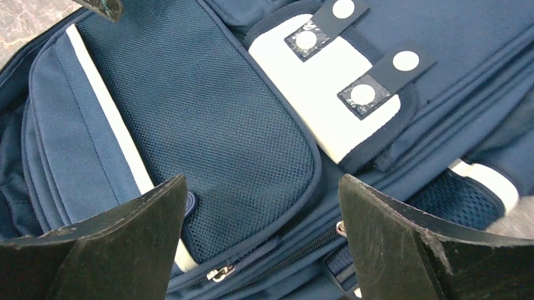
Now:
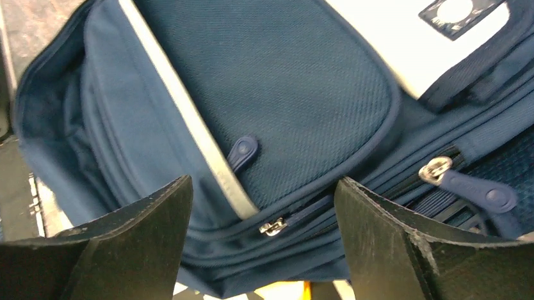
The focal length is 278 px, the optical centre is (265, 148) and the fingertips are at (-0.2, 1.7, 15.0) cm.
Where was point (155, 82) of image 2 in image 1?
[102, 130]
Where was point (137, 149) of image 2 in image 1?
[79, 201]
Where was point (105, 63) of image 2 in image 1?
[50, 109]
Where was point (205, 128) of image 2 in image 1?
[150, 178]
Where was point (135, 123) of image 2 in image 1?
[78, 174]
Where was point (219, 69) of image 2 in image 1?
[165, 123]
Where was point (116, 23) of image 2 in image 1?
[64, 69]
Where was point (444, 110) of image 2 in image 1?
[357, 174]
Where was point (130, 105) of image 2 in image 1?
[74, 155]
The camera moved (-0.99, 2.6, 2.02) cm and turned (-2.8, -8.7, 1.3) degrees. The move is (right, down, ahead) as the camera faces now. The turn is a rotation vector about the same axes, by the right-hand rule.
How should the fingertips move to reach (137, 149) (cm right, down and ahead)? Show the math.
Match in image 1: (79, 201)
Lens distortion: small
Corrected for the turn = (79, 201) rotated by (2.8, 8.7, -1.3) degrees = (137, 187)
Shift in y = 187 - 149 = 38 px
Pixels from centre = 187 - 148 = 39 px
Depth = (focal length * move down - pixels from centre * move ahead) / shift = (278 * 2.6 - 39 * 2.02) / 38 = (722.8 - 78.78) / 38 = 644.02 / 38 = 16.9 cm
Right of the camera = (x - centre x) * depth / focal length = (137 - 265) * 16.9 / 278 = -7.8 cm
Down from the camera = (y - centre y) * depth / focal length = (149 - 148) * 16.9 / 278 = 0.1 cm
From the fingertips = (right, down, depth) - fingertips = (-7.8, 0.1, 16.9) - (-0.2, 1.7, 15.0) = (-7.6, -1.6, 1.9) cm
Is that point where the fingertips would close? no
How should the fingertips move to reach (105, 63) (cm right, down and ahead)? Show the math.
Match in image 1: (50, 109)
Lens distortion: small
Corrected for the turn = (50, 109) rotated by (2.8, 8.7, -1.3) degrees = (109, 103)
Shift in y = 103 - 63 = 40 px
Pixels from centre = 103 - 148 = -45 px
Depth = (focal length * move down - pixels from centre * move ahead) / shift = (278 * 2.6 - (-45) * 2.02) / 40 = (722.8 - (-90.9)) / 40 = 813.7 / 40 = 20.3 cm
Right of the camera: about -11.8 cm
Down from the camera: about -6.4 cm
From the fingertips = (right, down, depth) - fingertips = (-11.8, -6.4, 20.3) - (-0.2, 1.7, 15.0) = (-11.6, -8.1, 5.3) cm
Is that point where the fingertips would close? no
